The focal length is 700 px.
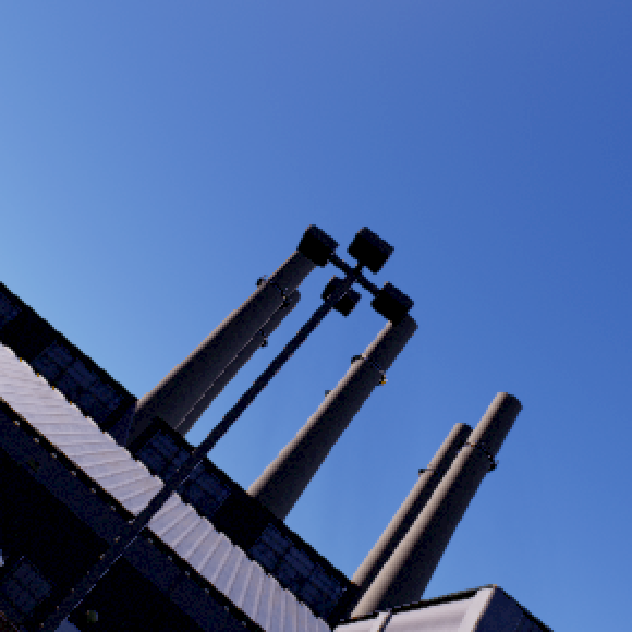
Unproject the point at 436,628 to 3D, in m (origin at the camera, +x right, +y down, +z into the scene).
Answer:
(3.57, 9.40, 21.61)

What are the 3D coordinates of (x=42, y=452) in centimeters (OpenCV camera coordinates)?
(-989, 488, 2484)

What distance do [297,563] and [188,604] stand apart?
5.92 metres

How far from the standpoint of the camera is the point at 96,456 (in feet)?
71.1

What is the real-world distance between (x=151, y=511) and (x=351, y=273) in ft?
18.4

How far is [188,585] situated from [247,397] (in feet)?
50.5

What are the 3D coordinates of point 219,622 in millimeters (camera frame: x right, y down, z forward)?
(-3376, 10396, 24054)

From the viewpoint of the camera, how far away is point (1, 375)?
851 inches

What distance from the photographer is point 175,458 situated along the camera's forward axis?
29.2 m

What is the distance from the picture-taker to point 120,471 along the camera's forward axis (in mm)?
22268

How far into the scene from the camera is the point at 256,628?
1858 cm

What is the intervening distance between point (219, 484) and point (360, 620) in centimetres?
801

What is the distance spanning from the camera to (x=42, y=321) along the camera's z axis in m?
30.0

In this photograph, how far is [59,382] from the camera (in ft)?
95.9

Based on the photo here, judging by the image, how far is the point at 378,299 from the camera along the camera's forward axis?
1321 cm

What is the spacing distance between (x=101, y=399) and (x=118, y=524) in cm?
655

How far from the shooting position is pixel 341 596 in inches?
1124
